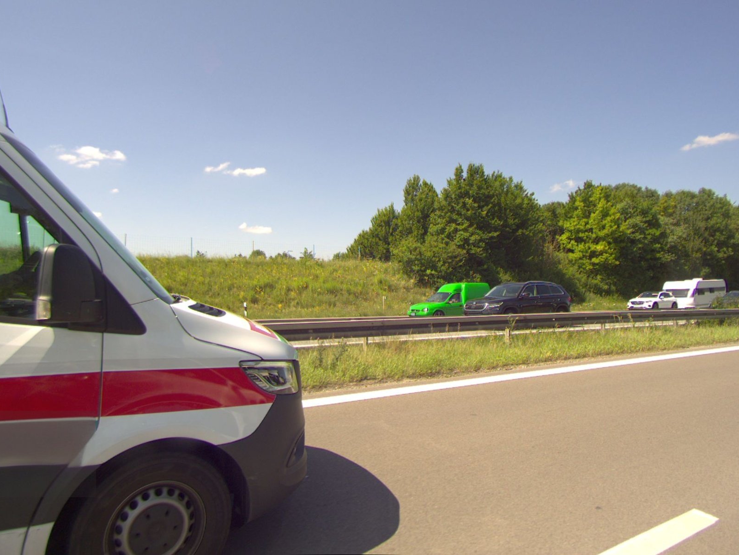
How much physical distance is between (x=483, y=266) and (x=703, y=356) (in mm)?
34074

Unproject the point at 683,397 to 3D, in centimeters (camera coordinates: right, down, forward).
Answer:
(420, 152, 612)

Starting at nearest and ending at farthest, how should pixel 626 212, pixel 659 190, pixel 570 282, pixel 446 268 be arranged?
pixel 446 268, pixel 570 282, pixel 626 212, pixel 659 190

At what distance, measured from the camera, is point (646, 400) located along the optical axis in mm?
5923

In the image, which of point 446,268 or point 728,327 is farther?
point 446,268

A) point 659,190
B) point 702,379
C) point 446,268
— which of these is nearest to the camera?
point 702,379

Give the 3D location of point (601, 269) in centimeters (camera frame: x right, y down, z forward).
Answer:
(2747, -84, 5381)

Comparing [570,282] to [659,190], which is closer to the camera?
[570,282]

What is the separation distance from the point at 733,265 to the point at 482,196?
5072 cm

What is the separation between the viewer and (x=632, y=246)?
53.5 metres

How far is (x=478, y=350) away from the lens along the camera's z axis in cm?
852

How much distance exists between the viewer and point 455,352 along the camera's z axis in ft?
27.5

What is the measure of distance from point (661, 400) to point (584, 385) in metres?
0.94

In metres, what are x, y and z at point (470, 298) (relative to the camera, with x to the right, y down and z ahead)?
(4.94, 0.92, 21.26)

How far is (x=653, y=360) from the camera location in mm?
8966

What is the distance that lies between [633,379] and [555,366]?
4.04ft

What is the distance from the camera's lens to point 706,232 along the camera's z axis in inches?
2424

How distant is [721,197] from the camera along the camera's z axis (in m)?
61.4

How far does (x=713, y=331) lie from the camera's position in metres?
13.3

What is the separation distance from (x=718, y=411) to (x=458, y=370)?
3356 mm

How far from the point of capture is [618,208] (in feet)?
180

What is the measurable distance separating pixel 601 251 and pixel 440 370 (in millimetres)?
50328
